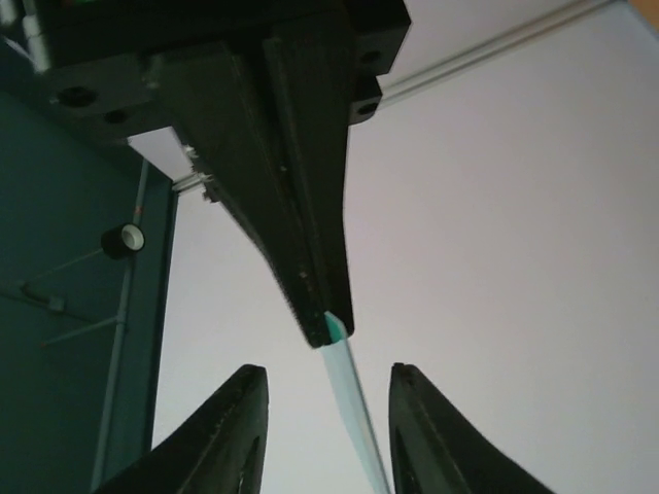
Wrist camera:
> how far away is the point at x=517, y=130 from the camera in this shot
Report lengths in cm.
64.4 cm
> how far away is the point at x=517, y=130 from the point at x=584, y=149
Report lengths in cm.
10.3 cm
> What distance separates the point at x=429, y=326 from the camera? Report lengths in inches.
22.3 in
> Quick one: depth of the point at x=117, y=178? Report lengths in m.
2.057 m
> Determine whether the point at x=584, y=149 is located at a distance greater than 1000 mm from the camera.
no
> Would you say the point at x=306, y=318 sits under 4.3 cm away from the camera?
no
